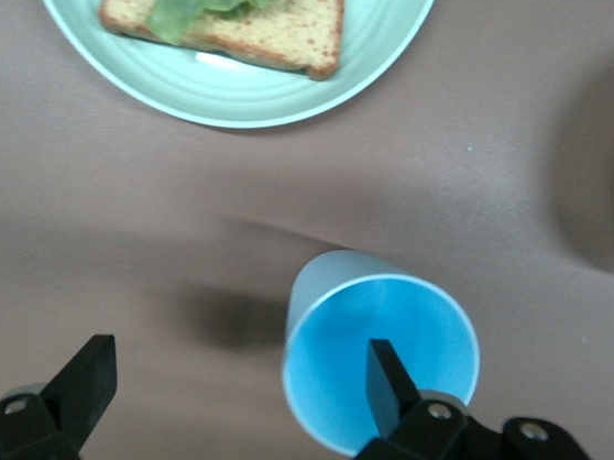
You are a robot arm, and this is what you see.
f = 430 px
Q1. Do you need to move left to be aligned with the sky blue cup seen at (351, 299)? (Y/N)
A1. N

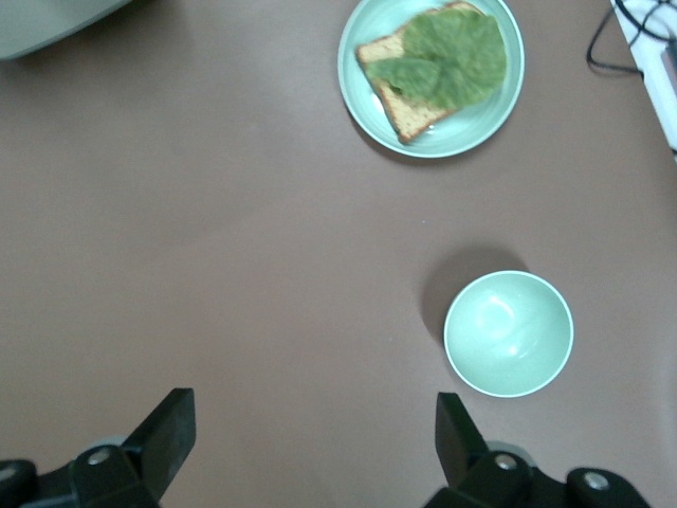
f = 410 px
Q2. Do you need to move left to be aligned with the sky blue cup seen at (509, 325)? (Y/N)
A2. N

